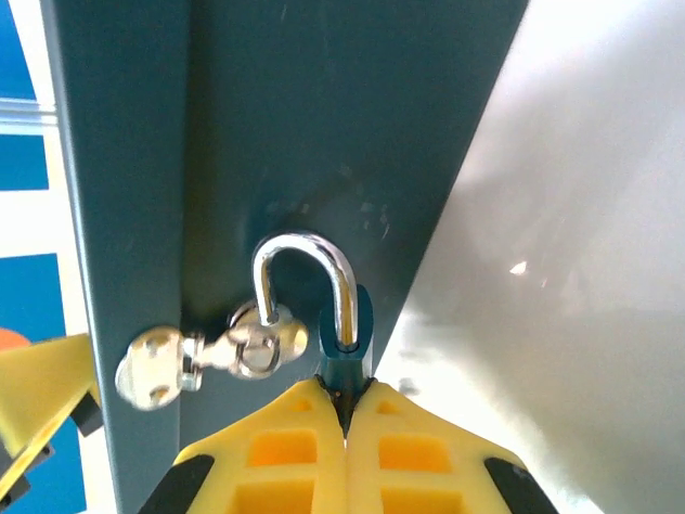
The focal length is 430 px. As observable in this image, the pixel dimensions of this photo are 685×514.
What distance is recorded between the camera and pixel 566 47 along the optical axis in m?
0.07

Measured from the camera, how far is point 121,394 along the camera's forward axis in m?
0.08

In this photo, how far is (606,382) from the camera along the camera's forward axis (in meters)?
0.07

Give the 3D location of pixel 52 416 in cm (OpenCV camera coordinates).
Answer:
(-9.8, 5.4, 14.3)

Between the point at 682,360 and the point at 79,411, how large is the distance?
0.911 feet

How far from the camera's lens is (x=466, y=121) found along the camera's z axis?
8.4 cm

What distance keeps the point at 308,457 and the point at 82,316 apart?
76.3 cm

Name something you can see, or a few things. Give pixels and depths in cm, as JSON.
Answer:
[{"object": "padlock", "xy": [334, 367], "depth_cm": 8.2}, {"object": "box", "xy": [215, 137], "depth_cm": 6.4}]

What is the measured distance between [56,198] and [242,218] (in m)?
0.80

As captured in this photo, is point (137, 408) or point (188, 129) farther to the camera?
point (137, 408)

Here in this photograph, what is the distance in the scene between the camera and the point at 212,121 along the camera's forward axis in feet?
0.20

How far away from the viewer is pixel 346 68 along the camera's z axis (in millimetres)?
66

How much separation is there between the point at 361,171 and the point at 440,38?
0.085 ft

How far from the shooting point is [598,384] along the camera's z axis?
0.237ft

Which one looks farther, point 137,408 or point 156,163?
point 137,408

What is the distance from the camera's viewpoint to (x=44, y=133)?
0.72 m

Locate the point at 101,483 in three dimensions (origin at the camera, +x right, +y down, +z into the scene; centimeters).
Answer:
(-38.5, 36.1, 67.4)

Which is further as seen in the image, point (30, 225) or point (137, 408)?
point (30, 225)
